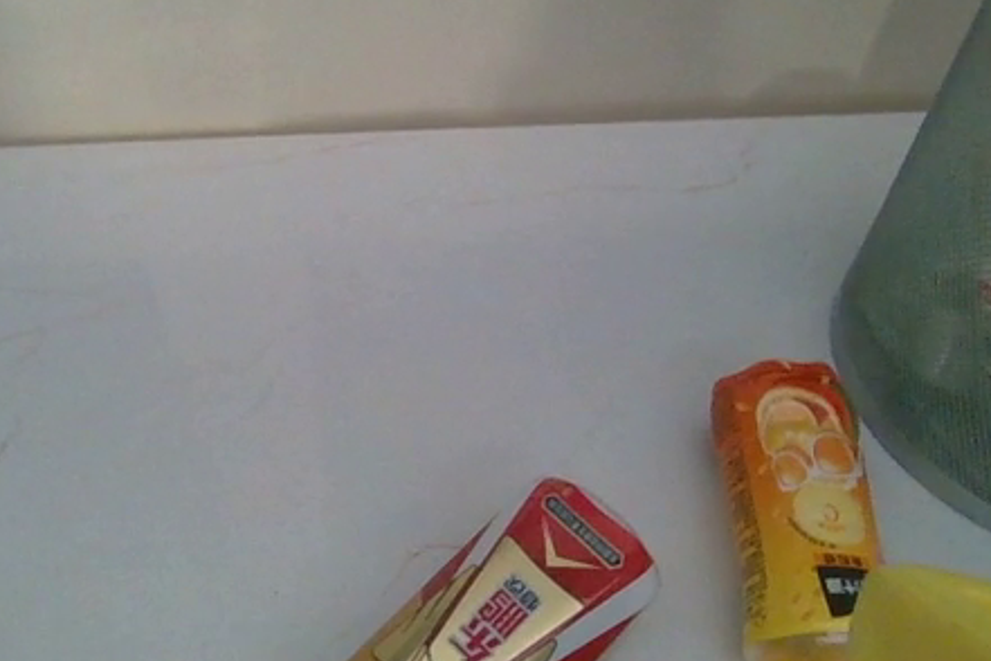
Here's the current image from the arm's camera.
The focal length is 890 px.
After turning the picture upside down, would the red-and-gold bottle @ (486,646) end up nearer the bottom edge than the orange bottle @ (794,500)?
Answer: no
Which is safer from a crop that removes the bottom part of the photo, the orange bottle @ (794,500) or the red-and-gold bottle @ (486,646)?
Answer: the orange bottle
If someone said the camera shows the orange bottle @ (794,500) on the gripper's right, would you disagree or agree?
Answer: agree
